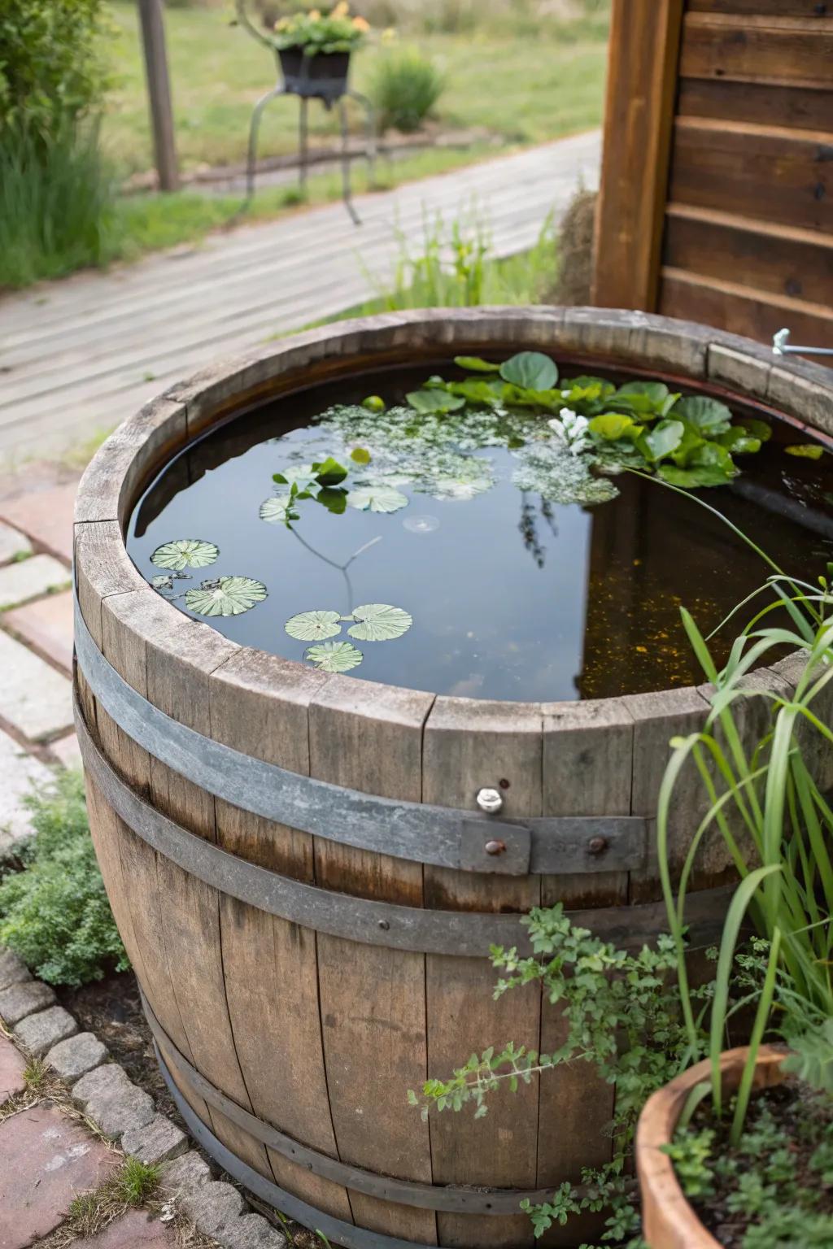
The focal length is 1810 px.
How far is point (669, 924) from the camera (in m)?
1.73
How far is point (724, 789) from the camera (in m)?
1.72
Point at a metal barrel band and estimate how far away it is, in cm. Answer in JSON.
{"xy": [355, 908], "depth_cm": 175.0}
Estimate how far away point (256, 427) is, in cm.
239.6
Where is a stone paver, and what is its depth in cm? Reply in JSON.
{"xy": [114, 1100], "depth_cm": 214.7}
